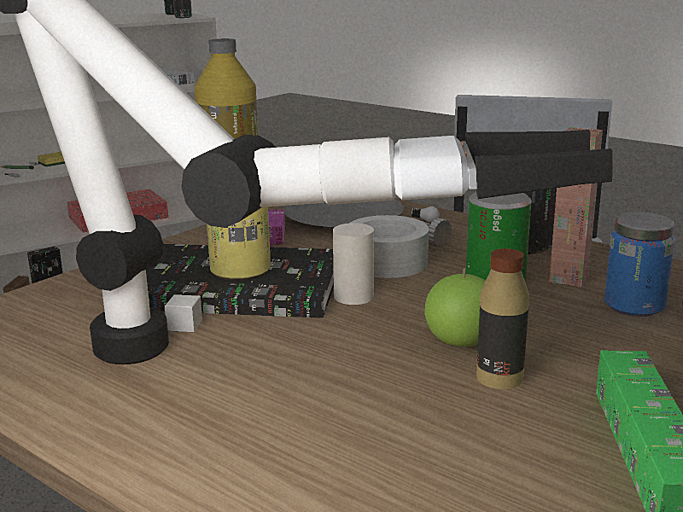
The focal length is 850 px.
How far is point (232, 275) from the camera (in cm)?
100.9
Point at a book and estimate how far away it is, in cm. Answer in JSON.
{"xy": [264, 294], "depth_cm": 97.5}
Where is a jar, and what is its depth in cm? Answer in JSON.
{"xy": [639, 264], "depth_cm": 92.9}
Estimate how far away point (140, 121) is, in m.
0.702
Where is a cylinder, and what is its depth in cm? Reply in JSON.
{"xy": [353, 263], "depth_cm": 97.8}
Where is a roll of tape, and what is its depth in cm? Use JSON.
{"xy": [398, 250], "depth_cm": 106.0}
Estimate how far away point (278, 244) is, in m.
1.193
